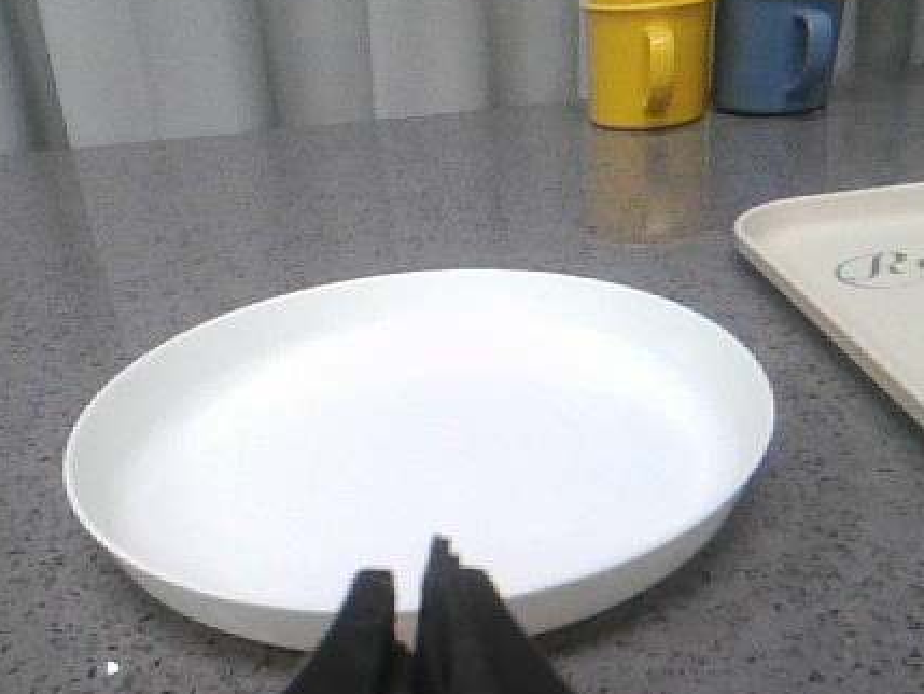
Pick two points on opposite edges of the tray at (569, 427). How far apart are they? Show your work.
Actual span ≈ 16.9 cm
Edge pixels: (65, 481), (770, 429)
Span in the image = sqrt((770 - 65)^2 + (481 - 429)^2) = 707 px
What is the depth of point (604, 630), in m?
0.221
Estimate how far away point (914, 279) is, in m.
0.367
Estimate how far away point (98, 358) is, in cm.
37.9
